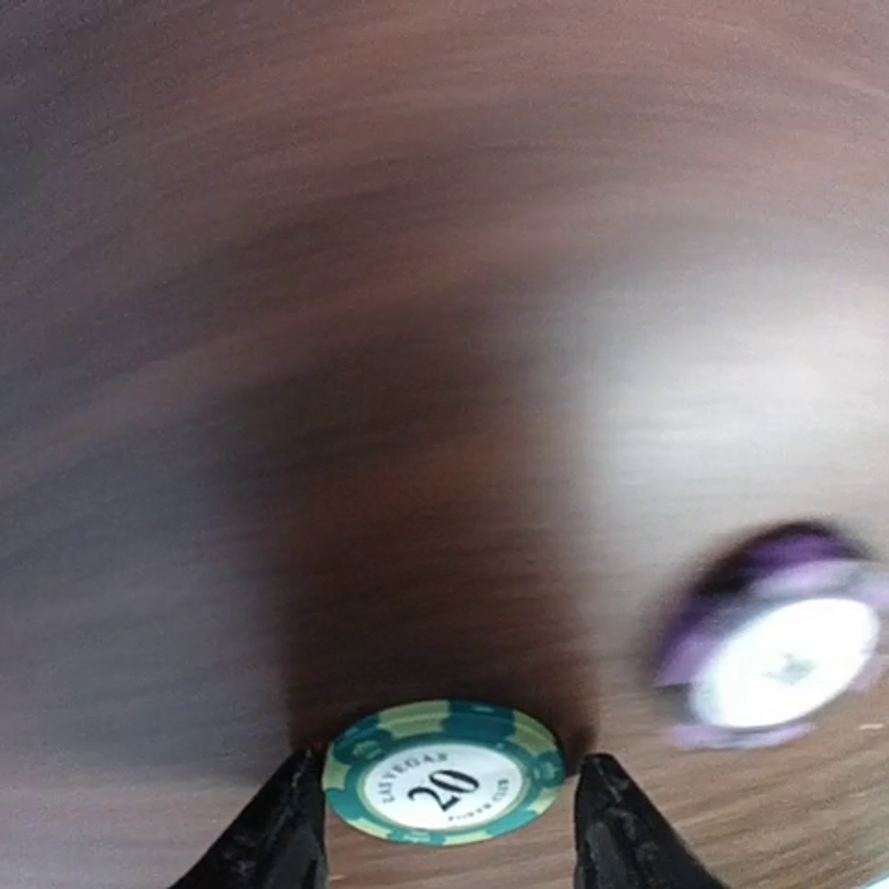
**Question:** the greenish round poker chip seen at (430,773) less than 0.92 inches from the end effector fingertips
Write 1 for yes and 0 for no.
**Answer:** 1

